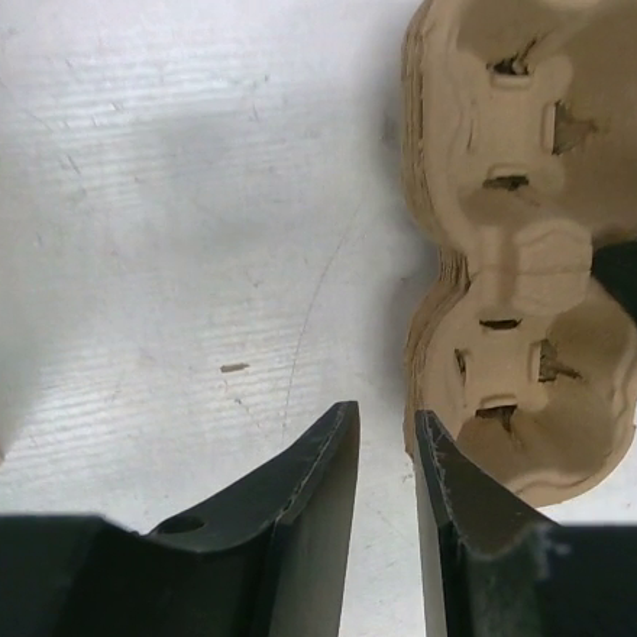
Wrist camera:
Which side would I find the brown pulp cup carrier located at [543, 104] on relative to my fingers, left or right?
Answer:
Right.
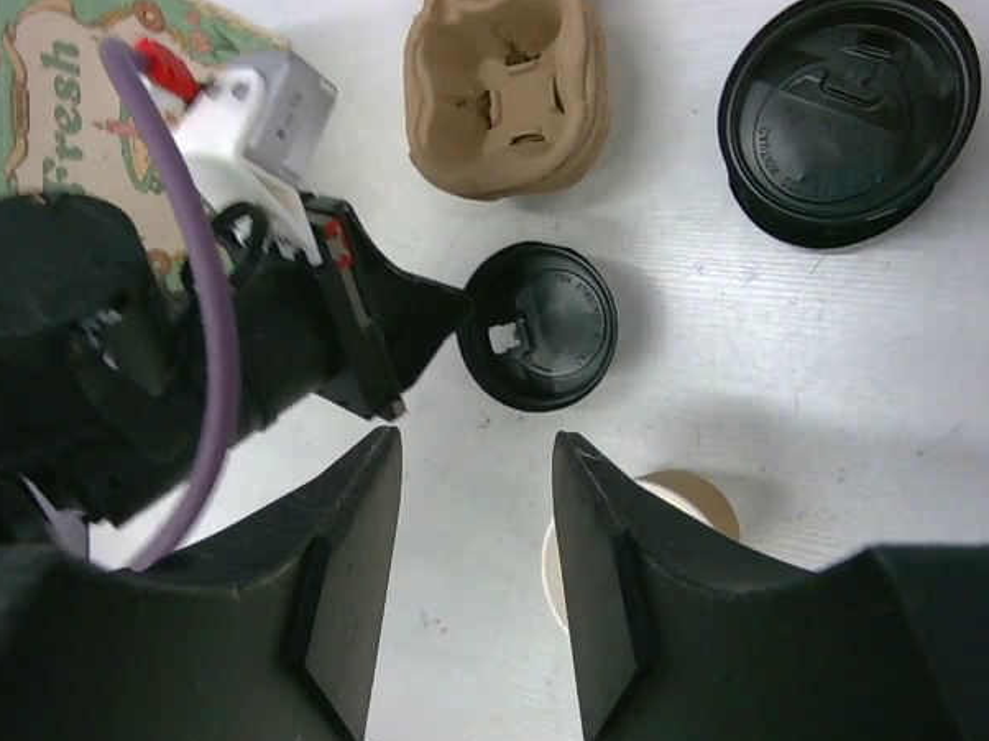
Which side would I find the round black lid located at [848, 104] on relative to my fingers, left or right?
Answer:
Right.
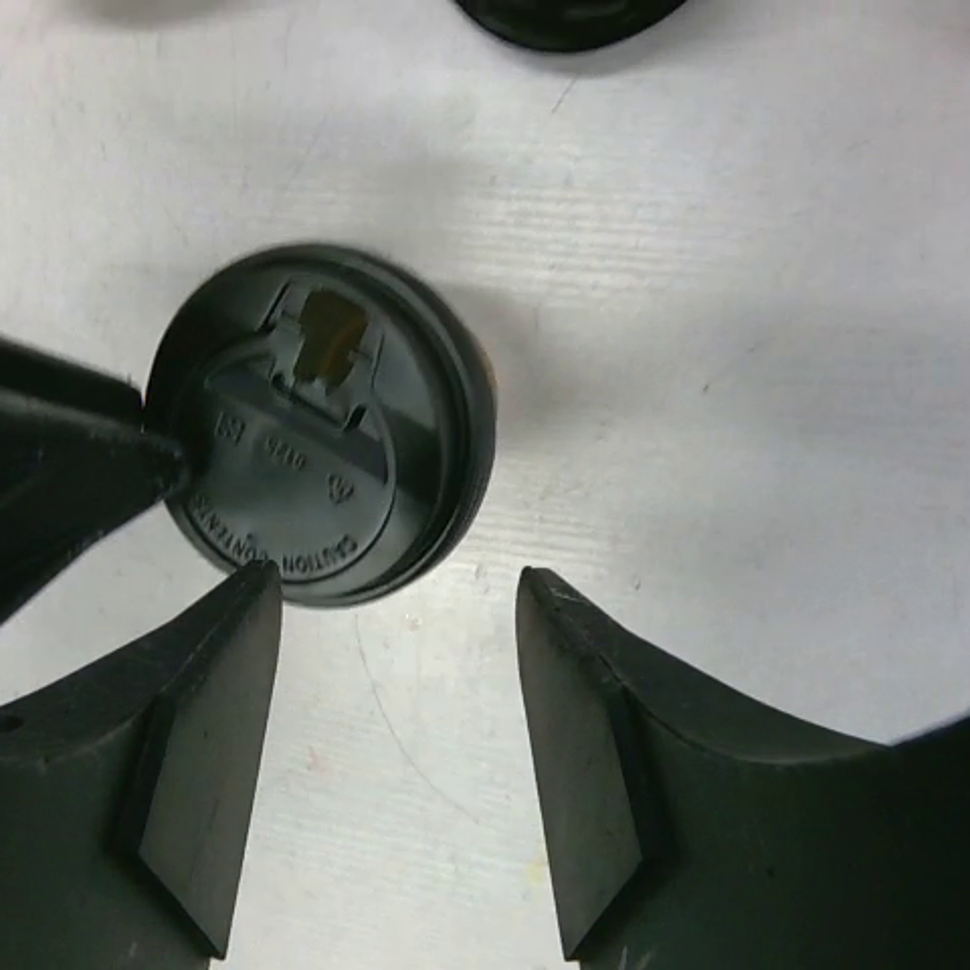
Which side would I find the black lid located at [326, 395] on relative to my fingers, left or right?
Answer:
Left.
